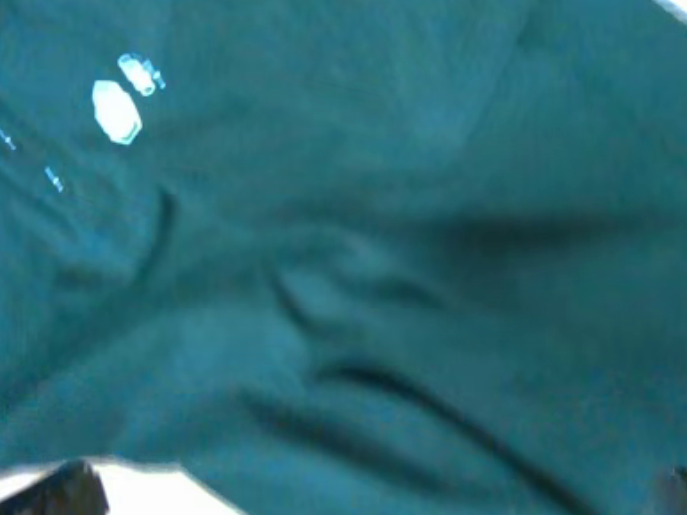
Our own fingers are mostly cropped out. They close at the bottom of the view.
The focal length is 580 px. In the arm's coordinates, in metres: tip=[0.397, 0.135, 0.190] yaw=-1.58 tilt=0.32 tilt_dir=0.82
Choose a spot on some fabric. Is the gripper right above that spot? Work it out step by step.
Fabric: at (476, 266)
Spot straight below the gripper: (471, 273)
Error right in the image ≈ 0.002 m
Error up in the image ≈ 0.004 m
Image right, in the arm's axes = (cos(yaw), sin(yaw)) = (cos(-1.58), sin(-1.58)) = (-0.009, -1.000)
Image up, in the arm's axes = (-sin(yaw), cos(yaw)) = (1.000, -0.009)
Move = error right · image right + error up · image up = 0.002 · (-0.009, -1.000) + 0.004 · (1.000, -0.009) = (0.004, -0.002) m
Goal = tip + move = (0.397, 0.135) + (0.004, -0.002) = (0.401, 0.133) m
Distance to move = √(0.004² + (-0.002)²) = 0.004 m
Lined up (within 0.02 m)? 0.004 < 0.02, so yes
